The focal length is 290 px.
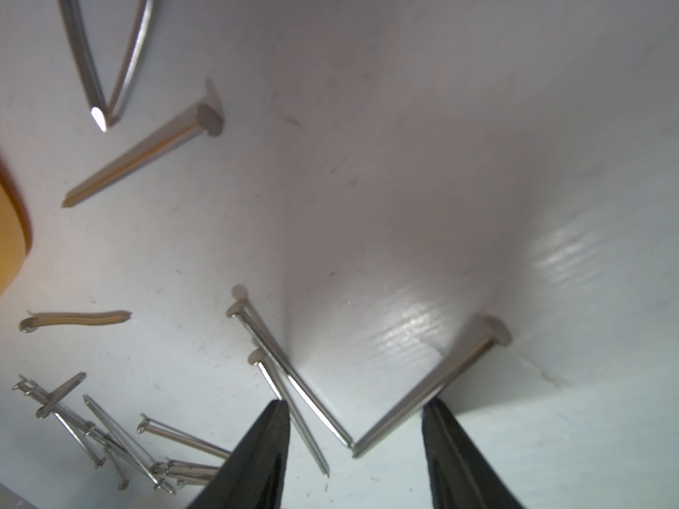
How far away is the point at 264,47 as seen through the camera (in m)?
0.060

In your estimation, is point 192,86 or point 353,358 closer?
point 192,86

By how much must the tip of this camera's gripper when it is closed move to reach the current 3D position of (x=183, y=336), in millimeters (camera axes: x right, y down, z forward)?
(-68, -19, 23)

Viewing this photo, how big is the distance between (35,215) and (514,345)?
16.6cm

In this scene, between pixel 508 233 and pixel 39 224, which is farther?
pixel 39 224

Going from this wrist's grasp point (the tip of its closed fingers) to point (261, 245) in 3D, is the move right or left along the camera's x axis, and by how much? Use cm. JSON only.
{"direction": "left", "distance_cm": 2.9}

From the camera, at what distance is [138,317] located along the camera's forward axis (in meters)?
0.122

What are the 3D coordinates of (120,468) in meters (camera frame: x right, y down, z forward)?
(-0.161, 0.147, 0.222)

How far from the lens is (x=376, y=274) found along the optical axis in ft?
0.254

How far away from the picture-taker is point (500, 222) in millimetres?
61

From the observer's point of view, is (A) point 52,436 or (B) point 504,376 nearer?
(B) point 504,376

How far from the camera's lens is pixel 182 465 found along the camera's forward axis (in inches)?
7.25

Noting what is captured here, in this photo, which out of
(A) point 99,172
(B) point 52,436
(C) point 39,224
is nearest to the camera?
(A) point 99,172

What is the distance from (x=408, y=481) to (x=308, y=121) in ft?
0.437

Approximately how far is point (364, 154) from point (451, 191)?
2.1 cm

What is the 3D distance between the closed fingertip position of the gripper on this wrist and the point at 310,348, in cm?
2.6

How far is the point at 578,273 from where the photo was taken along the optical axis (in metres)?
0.061

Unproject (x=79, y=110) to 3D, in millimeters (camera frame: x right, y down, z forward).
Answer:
(-72, -37, 83)

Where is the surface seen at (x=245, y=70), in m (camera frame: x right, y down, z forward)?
(-0.021, -0.038, 0.064)

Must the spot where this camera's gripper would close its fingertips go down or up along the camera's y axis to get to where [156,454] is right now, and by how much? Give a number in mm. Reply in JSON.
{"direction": "down", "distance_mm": 67}

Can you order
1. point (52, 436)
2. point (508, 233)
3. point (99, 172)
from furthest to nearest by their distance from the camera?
point (52, 436)
point (99, 172)
point (508, 233)

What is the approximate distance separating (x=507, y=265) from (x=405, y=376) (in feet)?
0.155

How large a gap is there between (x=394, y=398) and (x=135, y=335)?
112 millimetres

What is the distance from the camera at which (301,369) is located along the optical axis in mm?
106

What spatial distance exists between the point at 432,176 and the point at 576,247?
0.034 meters

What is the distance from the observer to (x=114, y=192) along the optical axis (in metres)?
0.093

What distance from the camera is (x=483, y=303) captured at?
0.071 m
